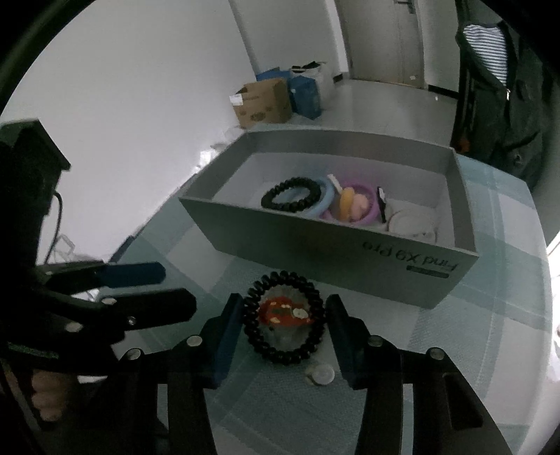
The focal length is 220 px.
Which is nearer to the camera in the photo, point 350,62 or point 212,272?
point 212,272

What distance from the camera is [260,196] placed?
0.679 ft

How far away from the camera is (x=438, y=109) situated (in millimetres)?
1136

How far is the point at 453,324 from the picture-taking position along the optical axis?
100 millimetres

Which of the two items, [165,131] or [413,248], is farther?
[165,131]

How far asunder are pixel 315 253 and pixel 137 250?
21.0cm

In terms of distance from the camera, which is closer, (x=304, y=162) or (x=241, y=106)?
(x=304, y=162)

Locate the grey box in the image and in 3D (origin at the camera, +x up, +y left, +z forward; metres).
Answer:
(333, 245), at (-0.001, -0.023, 0.103)

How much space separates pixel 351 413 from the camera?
88 mm

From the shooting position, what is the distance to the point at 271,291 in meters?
0.123

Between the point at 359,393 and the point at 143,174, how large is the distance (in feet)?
3.428

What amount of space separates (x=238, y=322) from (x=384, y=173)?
15.0cm

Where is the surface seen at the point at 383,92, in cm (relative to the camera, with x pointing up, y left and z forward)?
(133.0, -86.2, 142.4)

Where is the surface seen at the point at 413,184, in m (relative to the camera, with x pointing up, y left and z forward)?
(0.047, -0.102, 0.147)

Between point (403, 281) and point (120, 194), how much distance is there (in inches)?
40.43

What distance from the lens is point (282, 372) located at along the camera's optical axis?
0.112 meters

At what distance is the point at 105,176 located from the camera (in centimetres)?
63.3

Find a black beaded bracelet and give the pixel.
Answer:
(284, 320)

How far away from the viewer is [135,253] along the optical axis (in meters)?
0.207
